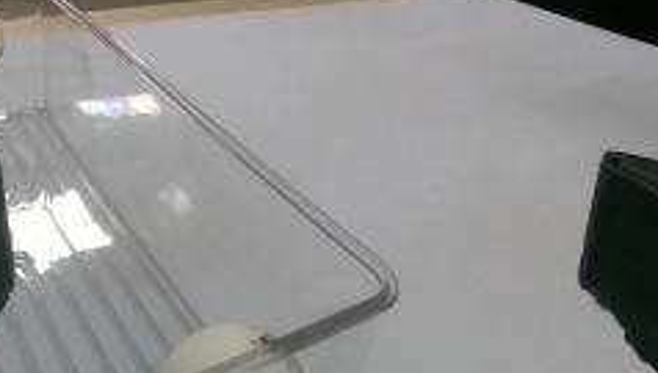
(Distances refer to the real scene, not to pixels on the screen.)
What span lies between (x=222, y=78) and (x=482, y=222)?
19.0 centimetres

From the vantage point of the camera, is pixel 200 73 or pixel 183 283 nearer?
pixel 183 283

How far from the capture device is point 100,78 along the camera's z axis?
9.28 inches

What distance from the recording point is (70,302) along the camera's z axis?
20.6cm

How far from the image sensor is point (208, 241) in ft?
0.641

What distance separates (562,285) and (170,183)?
0.171 m

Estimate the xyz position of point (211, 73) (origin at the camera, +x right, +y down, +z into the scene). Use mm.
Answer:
(-80, -77, 397)

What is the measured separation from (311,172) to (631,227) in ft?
0.767

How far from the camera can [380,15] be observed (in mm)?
569

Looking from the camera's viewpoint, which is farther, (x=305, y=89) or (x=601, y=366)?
(x=305, y=89)

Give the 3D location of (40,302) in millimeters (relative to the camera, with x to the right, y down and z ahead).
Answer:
(-102, 42, 203)

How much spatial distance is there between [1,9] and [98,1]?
1.438 meters

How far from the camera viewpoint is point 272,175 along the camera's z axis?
162 mm

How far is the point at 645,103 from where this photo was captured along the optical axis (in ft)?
1.567

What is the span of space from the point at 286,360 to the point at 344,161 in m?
0.219

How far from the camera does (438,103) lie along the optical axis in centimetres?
41.6

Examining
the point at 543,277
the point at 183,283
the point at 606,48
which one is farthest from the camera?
the point at 606,48

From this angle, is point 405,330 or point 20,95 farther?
point 20,95

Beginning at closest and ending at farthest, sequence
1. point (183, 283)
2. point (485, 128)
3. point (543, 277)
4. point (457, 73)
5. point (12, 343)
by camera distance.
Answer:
point (12, 343), point (183, 283), point (543, 277), point (485, 128), point (457, 73)

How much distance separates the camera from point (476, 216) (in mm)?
306

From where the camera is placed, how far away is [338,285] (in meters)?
0.146

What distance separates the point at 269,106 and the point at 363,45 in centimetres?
15.3

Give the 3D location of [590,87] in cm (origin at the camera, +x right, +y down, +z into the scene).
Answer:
(19.8, -7.7, 49.0)
